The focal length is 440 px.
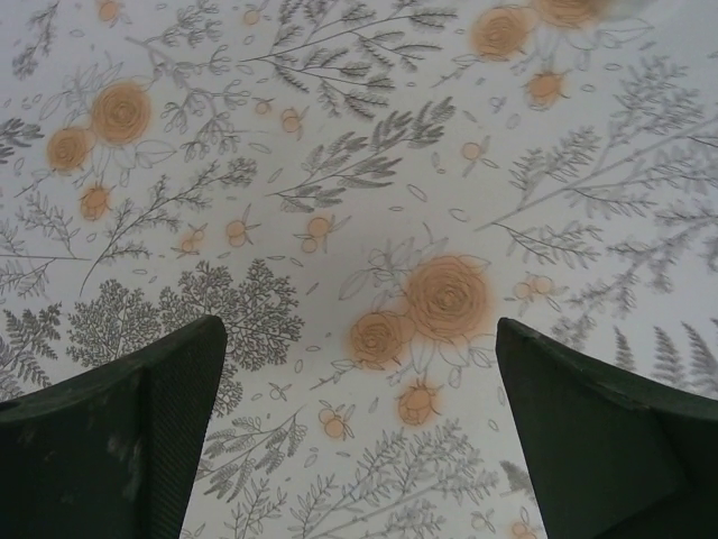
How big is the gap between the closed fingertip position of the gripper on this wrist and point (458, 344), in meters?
0.093

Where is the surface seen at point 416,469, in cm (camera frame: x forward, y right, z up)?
(22.5, 3.2, -10.2)

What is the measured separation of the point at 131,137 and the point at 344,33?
0.459 ft

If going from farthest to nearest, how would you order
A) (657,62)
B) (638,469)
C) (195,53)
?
1. (195,53)
2. (657,62)
3. (638,469)

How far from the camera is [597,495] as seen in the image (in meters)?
0.083

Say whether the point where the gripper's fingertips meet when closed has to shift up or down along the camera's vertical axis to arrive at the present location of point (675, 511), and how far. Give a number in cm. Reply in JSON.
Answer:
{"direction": "down", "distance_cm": 1.7}

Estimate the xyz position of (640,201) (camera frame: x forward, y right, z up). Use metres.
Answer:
(0.214, 0.140, 0.034)

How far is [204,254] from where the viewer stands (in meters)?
0.250

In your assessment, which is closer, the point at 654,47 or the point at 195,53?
the point at 654,47

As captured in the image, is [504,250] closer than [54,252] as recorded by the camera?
Yes

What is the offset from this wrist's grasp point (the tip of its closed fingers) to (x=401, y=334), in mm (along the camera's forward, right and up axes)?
(80, 23, -14)

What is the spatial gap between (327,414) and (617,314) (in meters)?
0.155

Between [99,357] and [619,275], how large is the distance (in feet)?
0.947

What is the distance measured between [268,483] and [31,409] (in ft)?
0.614

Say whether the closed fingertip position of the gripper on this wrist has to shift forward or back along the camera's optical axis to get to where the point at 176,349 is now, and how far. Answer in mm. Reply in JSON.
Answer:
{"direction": "back", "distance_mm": 35}

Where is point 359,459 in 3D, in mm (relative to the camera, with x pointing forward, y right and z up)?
(230, 3, -99)

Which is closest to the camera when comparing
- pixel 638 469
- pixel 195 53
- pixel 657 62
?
pixel 638 469

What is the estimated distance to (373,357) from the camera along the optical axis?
0.232 metres

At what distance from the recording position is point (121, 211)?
0.260 m

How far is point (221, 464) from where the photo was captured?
0.242 m

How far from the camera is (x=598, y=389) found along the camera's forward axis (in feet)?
0.276

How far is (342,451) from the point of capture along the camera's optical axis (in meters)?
0.232

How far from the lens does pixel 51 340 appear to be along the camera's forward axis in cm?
26.4

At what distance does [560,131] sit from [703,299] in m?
0.106

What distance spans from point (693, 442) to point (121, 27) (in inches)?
12.96

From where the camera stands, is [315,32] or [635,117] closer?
[635,117]

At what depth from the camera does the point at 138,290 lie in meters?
0.256
